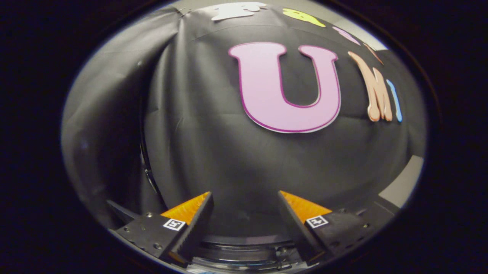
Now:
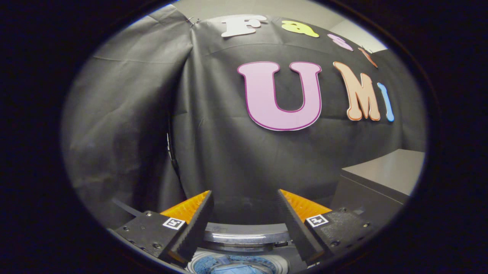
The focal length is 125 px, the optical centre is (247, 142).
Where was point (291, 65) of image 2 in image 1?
[301, 48]
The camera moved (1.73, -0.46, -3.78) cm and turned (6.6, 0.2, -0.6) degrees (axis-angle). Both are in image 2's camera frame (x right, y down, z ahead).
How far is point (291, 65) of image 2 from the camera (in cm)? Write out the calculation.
In image 1: (301, 48)
Lens distortion: too large to triangulate
Depth by eye ≈ 28.5 cm
